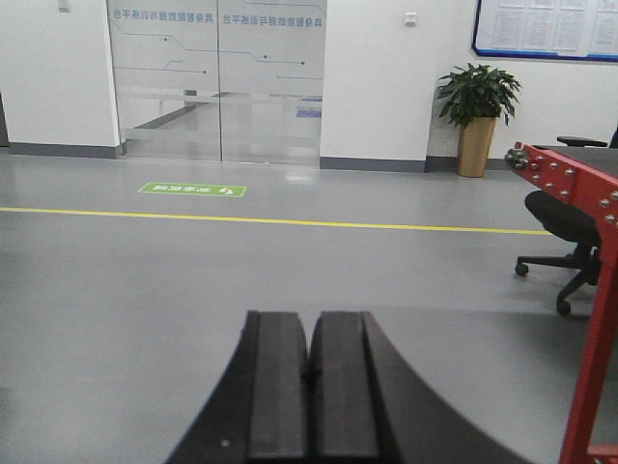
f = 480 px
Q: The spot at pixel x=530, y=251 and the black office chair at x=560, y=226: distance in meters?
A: Approximately 0.67m.
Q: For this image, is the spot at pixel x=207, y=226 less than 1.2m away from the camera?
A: nope
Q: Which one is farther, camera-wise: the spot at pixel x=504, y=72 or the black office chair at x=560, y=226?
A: The spot at pixel x=504, y=72 is the farther one.
